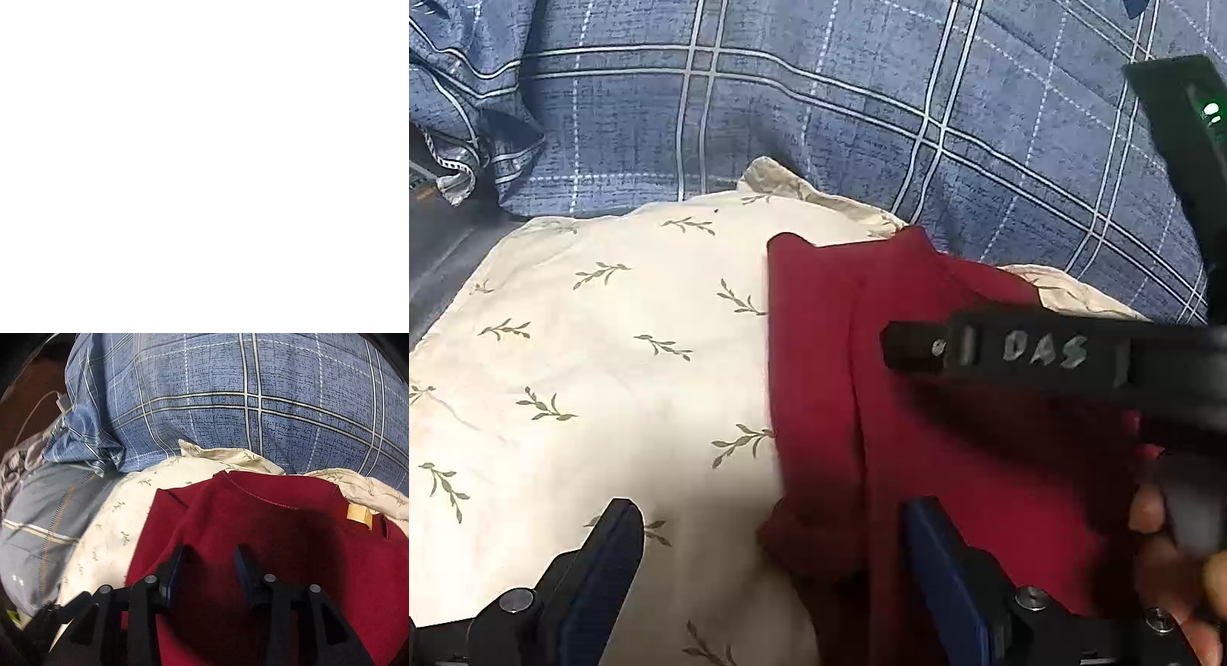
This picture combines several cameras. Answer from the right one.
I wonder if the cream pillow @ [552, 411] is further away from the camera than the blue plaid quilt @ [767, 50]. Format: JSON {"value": false}
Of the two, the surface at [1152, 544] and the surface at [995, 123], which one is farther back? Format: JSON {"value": "surface at [995, 123]"}
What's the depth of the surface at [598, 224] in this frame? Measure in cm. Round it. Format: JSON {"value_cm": 23}
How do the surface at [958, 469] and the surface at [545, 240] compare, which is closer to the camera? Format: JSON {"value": "surface at [958, 469]"}
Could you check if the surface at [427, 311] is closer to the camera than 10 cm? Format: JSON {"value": false}
